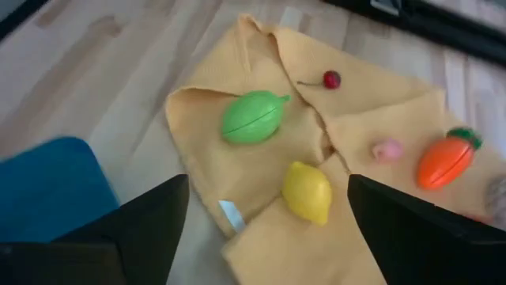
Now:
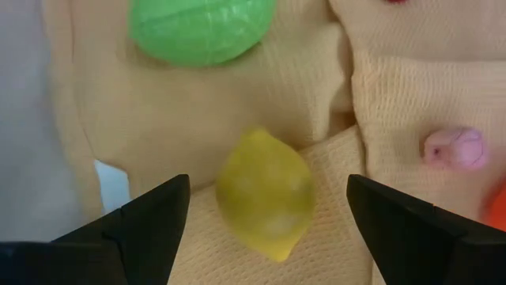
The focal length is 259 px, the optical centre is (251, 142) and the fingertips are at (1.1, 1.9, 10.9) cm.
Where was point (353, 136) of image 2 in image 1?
[336, 156]
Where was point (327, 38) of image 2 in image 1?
[308, 114]
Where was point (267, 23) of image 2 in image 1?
[281, 116]
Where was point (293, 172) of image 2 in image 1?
[319, 178]
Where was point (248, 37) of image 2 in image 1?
[275, 124]
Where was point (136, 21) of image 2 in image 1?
[230, 129]
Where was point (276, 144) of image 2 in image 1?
[306, 166]
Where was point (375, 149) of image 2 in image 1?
[349, 160]
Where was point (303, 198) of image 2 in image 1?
[325, 187]
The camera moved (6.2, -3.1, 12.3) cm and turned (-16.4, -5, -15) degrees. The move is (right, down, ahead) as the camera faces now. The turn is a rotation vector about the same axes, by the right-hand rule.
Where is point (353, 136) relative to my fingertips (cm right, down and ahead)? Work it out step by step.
In image 1: (336, 156)
Lens distortion: small
Without the rotation = (336, 156) rotated by (16.4, 5, 15) degrees = (366, 107)
Shift in y = 107 - 136 = -29 px
Pixels from centre = 107 - 142 = -35 px
Depth = (focal length * move down - pixels from centre * move ahead) / shift = (259 * (-3.1) - (-35) * 12.3) / (-29) = (-802.9 - (-430.5)) / (-29) = -372.4 / (-29) = 12.8 cm
Right of the camera = (x - centre x) * depth / focal length = (353 - 251) * 12.8 / 259 = 5.0 cm
Down from the camera = (y - centre y) * depth / focal length = (136 - 142) * 12.8 / 259 = -0.3 cm
Offset = (right, down, depth) - fingertips = (5.0, -0.3, 12.8) - (1.1, 1.9, 10.9) = (3.9, -2.2, 1.9) cm
Would closing now pinch that exact spot? no
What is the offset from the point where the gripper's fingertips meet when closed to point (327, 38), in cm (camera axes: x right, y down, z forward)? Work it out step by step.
In image 1: (308, 114)
Lens distortion: small
Without the rotation = (308, 114) rotated by (16.4, 5, 15) degrees = (353, 55)
Shift in x = 353 - 327 = 26 px
Pixels from centre = 353 - 251 = 102 px
Depth = (focal length * move right - pixels from centre * move ahead) / shift = (259 * 6.2 - 102 * 12.3) / 26 = (1605.8 - 1254.6) / 26 = 351.2 / 26 = 13.5 cm
Right of the camera = (x - centre x) * depth / focal length = (327 - 251) * 13.5 / 259 = 4.0 cm
Down from the camera = (y - centre y) * depth / focal length = (38 - 142) * 13.5 / 259 = -5.4 cm
Offset = (right, down, depth) - fingertips = (4.0, -5.4, 13.5) - (1.1, 1.9, 10.9) = (2.9, -7.3, 2.6) cm
Would closing now pinch that exact spot? no
